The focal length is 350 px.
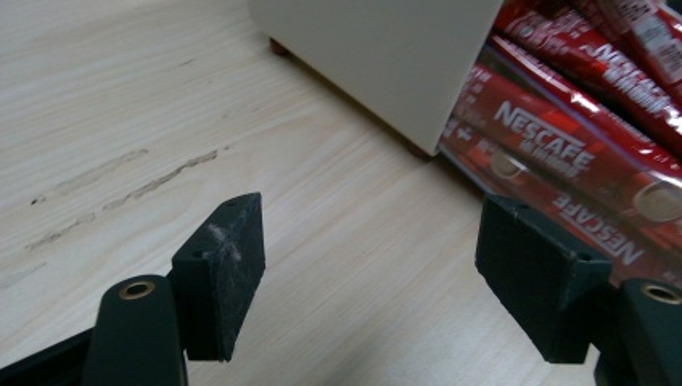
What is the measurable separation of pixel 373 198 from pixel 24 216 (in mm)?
166

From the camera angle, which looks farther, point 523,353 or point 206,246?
point 523,353

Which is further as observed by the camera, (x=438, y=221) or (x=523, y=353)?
(x=438, y=221)

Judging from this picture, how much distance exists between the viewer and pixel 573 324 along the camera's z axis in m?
0.070

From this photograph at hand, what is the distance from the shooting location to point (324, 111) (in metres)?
0.217

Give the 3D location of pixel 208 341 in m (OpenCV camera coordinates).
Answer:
(-0.027, 0.030, 0.070)

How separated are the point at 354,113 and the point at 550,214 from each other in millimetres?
122

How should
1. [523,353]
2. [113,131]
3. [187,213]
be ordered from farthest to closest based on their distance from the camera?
[113,131] > [187,213] > [523,353]

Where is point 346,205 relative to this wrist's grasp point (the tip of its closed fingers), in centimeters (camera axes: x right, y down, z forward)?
(-0.7, -0.1, 6.7)

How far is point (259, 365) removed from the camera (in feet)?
0.446

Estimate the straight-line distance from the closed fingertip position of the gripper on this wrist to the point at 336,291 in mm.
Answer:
56

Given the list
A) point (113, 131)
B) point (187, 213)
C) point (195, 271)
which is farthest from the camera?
point (113, 131)

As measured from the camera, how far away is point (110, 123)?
0.196 meters

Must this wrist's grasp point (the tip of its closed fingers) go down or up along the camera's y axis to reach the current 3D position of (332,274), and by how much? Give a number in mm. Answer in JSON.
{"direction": "down", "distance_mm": 29}

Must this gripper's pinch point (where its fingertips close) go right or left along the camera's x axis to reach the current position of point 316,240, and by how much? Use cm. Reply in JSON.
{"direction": "left", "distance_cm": 2.2}

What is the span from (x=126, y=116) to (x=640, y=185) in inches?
9.73

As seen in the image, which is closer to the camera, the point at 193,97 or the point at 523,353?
the point at 523,353

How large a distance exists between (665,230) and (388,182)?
0.373 ft

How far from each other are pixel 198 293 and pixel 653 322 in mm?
79

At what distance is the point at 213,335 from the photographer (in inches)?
2.75

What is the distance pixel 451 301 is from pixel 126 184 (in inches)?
6.61

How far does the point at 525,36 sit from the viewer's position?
150mm

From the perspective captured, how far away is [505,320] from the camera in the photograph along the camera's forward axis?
154mm

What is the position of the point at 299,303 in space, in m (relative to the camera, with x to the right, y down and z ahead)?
(-0.018, 0.047, 0.151)

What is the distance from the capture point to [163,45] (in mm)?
239

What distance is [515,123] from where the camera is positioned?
142mm

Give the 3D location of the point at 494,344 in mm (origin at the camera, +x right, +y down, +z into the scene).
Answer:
(65, 65, 148)
